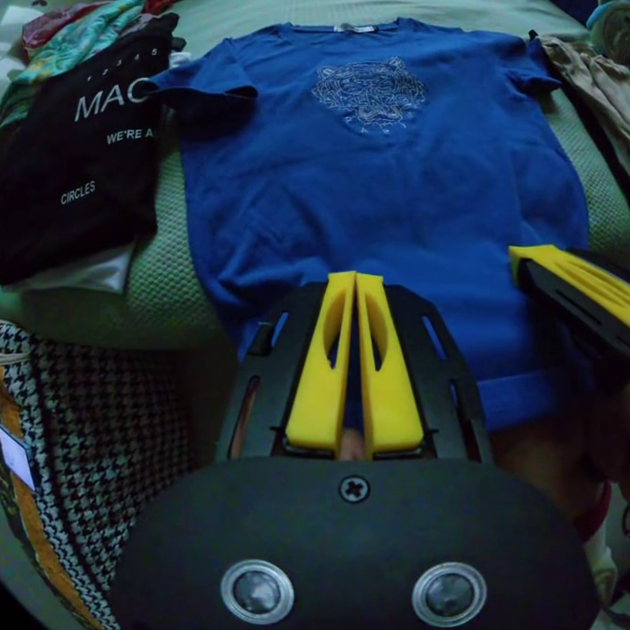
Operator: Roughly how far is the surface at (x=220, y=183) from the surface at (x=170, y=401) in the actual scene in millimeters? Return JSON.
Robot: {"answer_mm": 593}
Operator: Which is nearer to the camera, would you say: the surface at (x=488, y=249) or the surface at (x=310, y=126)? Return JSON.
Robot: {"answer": "surface at (x=488, y=249)"}
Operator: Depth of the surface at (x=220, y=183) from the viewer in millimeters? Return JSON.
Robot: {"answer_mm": 250}
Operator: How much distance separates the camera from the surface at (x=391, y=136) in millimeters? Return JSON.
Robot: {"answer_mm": 225}
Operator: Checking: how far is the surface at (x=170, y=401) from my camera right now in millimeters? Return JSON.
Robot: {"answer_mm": 626}
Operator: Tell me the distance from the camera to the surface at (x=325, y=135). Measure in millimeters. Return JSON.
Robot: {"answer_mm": 236}
